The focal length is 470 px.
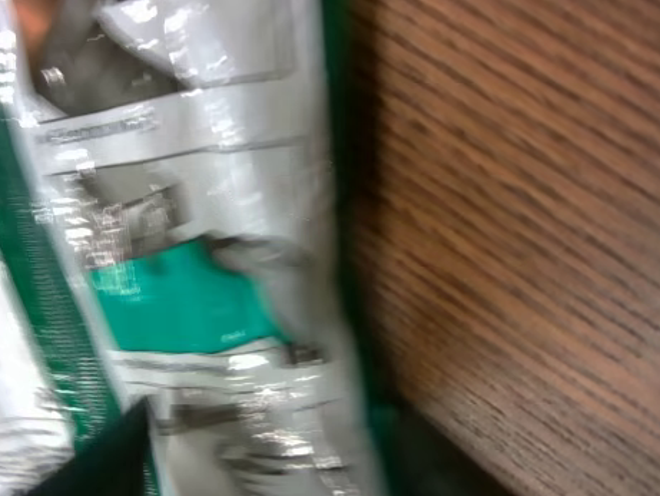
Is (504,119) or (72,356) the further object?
(72,356)

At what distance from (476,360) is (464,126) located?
4.6cm

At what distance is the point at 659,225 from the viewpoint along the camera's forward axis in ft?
0.266

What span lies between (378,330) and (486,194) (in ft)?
0.113

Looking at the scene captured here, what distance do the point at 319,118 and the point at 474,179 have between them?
2.9cm

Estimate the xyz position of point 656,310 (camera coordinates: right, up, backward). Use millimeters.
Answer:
(55, -11, -86)

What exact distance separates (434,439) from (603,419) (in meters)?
0.040

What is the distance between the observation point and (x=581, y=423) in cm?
9.6

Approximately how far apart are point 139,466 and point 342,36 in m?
0.080

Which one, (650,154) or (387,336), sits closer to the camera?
(650,154)

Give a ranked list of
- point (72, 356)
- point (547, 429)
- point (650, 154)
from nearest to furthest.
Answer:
point (650, 154)
point (547, 429)
point (72, 356)

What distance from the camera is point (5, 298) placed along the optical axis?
12.0 cm

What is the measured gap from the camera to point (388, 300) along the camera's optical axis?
0.096m

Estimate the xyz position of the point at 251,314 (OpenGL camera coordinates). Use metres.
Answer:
(-0.017, -0.014, -0.099)

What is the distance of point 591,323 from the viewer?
89mm

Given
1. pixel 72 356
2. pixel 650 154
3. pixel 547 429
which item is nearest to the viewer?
pixel 650 154

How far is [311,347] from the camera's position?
0.333 ft

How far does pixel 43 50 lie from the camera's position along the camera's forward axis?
3.60 inches

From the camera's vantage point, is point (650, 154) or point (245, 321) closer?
point (650, 154)

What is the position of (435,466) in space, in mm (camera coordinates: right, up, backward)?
(15, -31, -68)

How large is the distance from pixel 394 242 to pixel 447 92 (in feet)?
0.093

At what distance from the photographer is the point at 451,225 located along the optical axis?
88 mm

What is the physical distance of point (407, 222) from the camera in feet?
0.294
